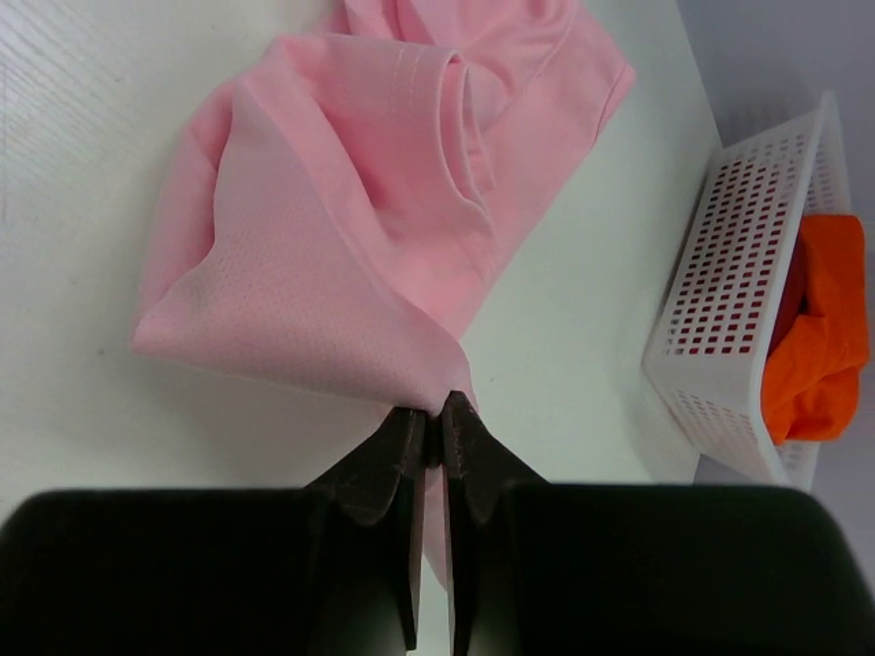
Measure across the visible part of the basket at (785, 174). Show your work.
True size ≈ 33.0 cm
Edges: (723, 462), (768, 130)
Size in the image = √((768 - 723)² + (462 - 130)²) = 335 px
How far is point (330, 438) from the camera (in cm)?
25.1
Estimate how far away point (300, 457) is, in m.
0.24
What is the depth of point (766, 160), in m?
0.50
